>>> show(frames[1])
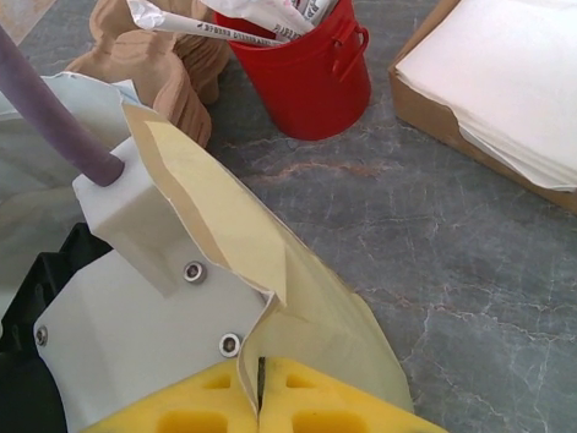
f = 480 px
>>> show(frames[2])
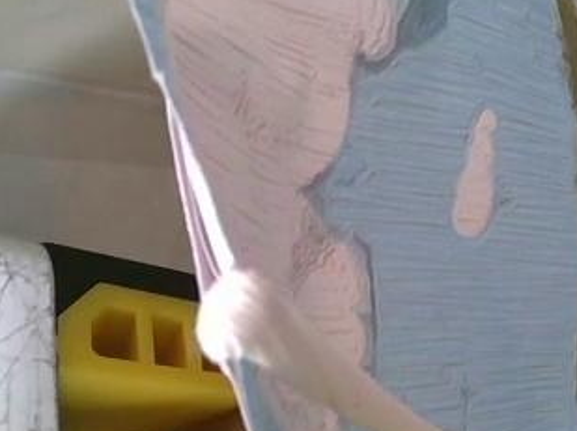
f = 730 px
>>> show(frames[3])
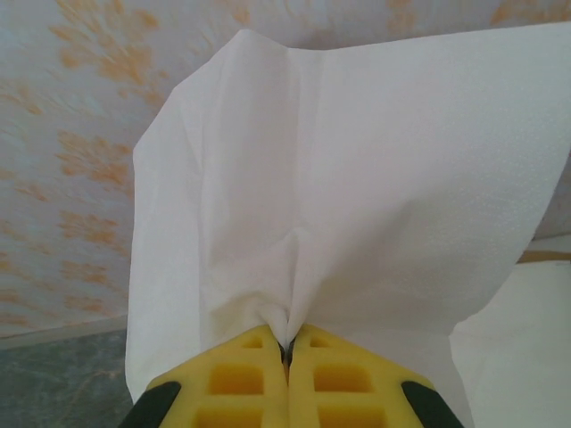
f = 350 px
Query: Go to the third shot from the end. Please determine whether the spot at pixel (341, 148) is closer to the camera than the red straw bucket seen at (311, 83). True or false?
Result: False.
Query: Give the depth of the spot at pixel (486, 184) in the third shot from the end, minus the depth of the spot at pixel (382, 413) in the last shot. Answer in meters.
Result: 0.291
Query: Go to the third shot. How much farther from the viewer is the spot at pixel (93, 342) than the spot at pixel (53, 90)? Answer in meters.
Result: 0.250
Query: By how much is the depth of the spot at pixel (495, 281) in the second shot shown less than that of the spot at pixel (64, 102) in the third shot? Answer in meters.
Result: 0.075
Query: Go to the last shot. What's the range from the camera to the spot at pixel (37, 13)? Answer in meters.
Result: 0.168
